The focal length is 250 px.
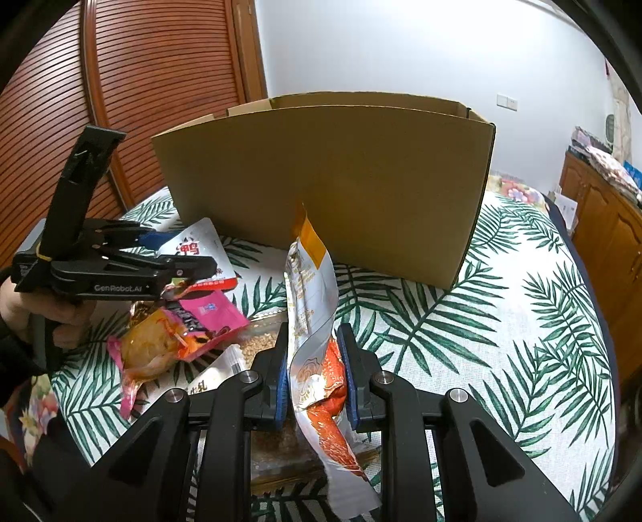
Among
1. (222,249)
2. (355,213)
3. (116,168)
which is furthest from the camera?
(116,168)

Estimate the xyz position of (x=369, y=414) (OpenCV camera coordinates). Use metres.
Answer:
(0.017, 0.045, 0.065)

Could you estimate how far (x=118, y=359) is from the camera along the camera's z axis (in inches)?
5.02

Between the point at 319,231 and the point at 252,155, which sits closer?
the point at 252,155

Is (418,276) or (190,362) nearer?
(190,362)

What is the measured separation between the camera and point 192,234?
215mm

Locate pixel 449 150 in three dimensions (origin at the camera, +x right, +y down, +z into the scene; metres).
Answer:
(0.071, -0.062, 0.107)

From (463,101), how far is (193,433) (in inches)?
80.00

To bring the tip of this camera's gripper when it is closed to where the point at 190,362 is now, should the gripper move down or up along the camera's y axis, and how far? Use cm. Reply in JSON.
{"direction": "down", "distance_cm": 2.8}

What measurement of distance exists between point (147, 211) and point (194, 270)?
0.880 feet

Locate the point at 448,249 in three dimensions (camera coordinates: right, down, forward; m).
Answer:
(0.089, -0.011, 0.148)

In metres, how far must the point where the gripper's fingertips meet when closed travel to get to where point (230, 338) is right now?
0.050

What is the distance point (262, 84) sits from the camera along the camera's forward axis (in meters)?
1.708

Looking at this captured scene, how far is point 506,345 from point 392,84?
1.942 meters

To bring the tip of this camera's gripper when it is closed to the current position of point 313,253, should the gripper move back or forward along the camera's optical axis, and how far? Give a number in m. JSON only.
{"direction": "back", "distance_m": 0.018}

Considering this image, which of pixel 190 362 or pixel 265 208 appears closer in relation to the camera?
pixel 190 362

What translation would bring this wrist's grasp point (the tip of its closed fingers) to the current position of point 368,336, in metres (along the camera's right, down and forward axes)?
(0.033, 0.008, 0.022)

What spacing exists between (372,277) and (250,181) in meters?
0.123

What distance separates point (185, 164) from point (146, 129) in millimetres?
723

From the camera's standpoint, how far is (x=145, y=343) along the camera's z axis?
0.118 meters

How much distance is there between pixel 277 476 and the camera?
0.077m

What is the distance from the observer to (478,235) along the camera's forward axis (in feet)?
0.713

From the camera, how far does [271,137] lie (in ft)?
0.486

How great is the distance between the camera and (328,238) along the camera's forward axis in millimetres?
190

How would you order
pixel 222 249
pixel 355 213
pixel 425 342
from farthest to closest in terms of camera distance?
pixel 222 249 > pixel 355 213 > pixel 425 342

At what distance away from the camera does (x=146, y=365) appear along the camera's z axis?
4.54 inches

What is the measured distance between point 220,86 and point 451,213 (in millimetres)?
1158
